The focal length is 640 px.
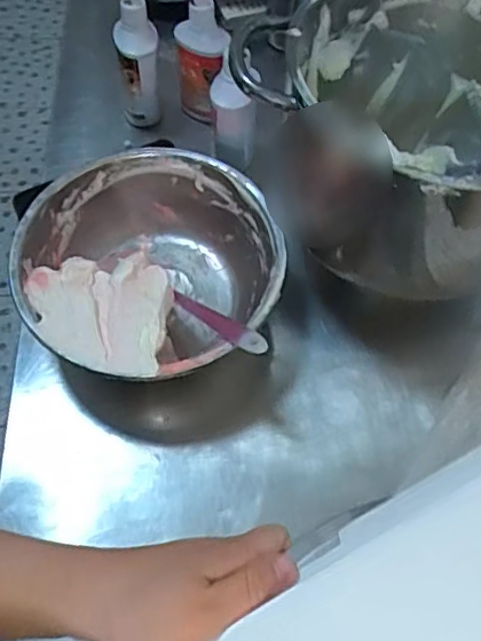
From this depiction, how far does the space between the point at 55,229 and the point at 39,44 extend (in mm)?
1509

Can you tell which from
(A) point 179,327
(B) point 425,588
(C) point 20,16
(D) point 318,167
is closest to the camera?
(B) point 425,588

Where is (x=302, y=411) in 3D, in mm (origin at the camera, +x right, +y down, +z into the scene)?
(50, 72, 531)

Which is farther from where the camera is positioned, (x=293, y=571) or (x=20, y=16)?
(x=20, y=16)

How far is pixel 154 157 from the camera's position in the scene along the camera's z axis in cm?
55.1

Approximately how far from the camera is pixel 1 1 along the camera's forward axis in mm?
1903

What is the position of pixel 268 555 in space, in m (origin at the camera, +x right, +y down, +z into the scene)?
(0.015, 0.120, 0.350)

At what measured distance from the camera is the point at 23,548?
0.34 metres

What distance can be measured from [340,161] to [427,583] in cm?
28.6

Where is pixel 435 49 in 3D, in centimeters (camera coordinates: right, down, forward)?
(17.2, -23.8, 54.0)

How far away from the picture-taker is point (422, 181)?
378 mm

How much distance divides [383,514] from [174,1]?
62.4cm

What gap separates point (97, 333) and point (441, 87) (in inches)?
14.82

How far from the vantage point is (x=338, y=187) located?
0.50 meters

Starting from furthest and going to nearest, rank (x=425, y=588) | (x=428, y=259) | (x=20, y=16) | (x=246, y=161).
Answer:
(x=20, y=16) → (x=246, y=161) → (x=428, y=259) → (x=425, y=588)

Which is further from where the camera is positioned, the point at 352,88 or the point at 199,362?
the point at 352,88

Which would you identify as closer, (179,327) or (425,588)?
(425,588)

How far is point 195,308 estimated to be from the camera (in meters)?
0.51

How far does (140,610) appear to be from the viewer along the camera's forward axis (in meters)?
0.32

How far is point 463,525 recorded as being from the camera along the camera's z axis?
35.0 centimetres

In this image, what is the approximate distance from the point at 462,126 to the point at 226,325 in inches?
11.91

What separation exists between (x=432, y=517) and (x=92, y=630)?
176 mm

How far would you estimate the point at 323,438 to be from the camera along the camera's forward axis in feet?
1.70
